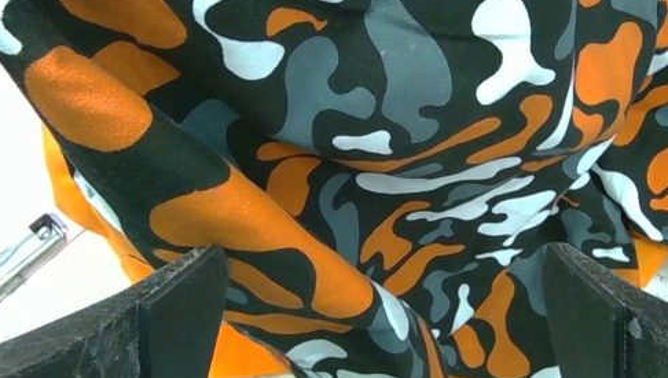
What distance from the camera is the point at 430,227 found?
0.973 feet

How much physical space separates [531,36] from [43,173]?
1.413 feet

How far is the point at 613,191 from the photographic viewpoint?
0.329 m

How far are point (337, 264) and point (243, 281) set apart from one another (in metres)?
0.025

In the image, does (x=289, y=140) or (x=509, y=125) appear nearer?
(x=289, y=140)

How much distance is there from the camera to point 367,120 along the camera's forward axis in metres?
0.171

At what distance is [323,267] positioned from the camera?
6.41 inches

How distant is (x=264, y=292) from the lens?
6.48 inches

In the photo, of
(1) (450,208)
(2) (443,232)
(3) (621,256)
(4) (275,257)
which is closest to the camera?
(4) (275,257)

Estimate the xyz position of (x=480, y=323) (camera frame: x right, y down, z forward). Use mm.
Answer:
(95, 87, 376)

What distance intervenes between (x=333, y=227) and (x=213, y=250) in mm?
105

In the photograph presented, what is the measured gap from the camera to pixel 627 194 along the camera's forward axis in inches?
12.84

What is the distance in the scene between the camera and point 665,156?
0.325 metres

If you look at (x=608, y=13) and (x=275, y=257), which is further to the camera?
(x=608, y=13)

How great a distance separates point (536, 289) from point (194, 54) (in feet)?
0.973

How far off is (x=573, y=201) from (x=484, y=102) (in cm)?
18.9

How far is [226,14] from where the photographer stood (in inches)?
4.84

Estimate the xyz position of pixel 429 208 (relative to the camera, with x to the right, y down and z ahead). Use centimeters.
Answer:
(4.5, 0.9, 27.5)

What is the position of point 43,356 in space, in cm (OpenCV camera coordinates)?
(-3.9, 2.3, 8.6)

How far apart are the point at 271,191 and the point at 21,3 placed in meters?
0.106

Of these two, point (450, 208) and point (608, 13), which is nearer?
point (608, 13)

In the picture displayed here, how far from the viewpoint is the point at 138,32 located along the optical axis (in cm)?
12.8

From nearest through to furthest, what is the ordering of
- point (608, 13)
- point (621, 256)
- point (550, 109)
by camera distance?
point (550, 109), point (608, 13), point (621, 256)
